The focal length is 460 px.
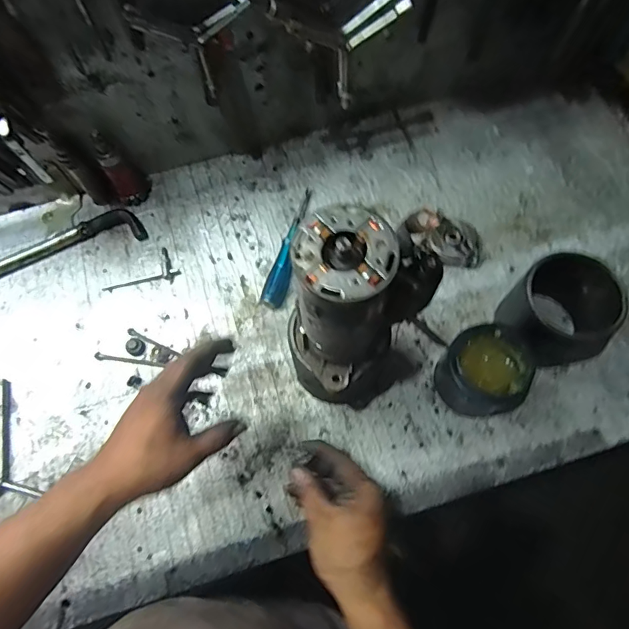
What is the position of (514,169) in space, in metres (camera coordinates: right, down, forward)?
(0.306, -0.221, 0.710)

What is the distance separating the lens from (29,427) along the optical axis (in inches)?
23.34

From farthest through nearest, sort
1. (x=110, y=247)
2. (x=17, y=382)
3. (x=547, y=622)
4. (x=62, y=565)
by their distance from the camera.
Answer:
(x=547, y=622) > (x=110, y=247) > (x=17, y=382) > (x=62, y=565)

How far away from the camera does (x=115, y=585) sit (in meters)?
0.52

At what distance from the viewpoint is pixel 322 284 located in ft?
1.04

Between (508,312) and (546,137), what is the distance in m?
0.33

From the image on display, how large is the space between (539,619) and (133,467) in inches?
70.01

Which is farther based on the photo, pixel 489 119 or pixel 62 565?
pixel 489 119

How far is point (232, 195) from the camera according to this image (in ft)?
2.34

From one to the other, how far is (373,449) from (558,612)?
59.71 inches

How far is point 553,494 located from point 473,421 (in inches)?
55.90

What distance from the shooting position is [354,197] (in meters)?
0.70

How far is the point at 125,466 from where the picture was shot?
39.0cm

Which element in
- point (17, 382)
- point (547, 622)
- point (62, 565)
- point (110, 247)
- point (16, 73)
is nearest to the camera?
point (62, 565)

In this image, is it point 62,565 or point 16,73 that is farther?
point 16,73

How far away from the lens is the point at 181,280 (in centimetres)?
66.2

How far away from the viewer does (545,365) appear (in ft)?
1.91

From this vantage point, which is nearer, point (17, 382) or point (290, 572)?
point (17, 382)

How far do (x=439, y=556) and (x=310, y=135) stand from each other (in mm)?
1373

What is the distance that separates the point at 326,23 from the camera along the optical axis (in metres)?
0.56

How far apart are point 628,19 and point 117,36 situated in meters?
0.69

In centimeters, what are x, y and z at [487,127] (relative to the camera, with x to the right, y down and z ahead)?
(27.9, -30.0, 74.6)

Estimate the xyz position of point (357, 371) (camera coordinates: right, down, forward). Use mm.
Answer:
(44, 58, 470)
